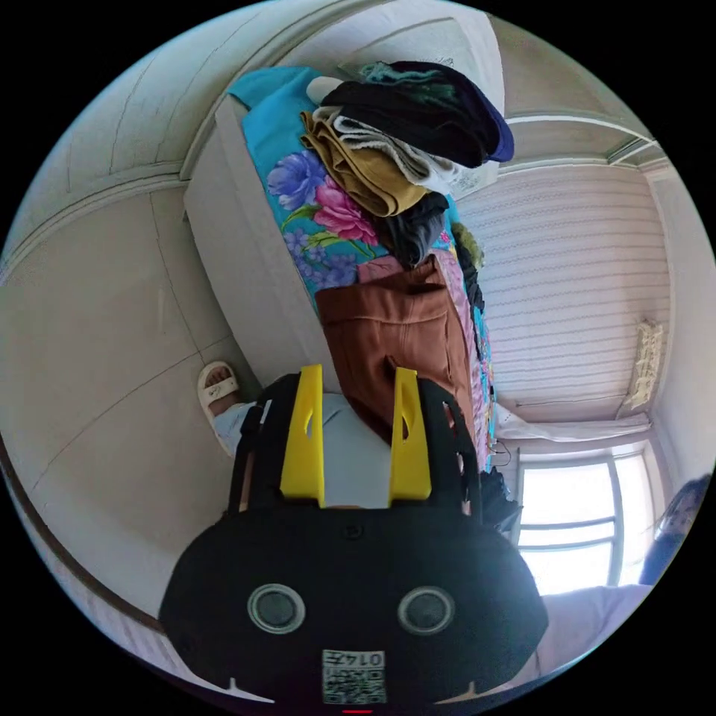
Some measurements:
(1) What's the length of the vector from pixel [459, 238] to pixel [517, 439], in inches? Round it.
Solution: Roughly 112 in.
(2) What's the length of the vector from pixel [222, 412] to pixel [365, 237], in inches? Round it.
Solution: Roughly 27 in.
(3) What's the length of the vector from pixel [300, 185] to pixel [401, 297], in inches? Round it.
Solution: Roughly 10 in.
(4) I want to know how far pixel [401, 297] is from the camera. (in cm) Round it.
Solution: 32 cm from the camera.
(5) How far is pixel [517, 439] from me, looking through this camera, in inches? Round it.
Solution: That's 97 in.
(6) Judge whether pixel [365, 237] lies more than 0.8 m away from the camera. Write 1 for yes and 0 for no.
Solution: 0
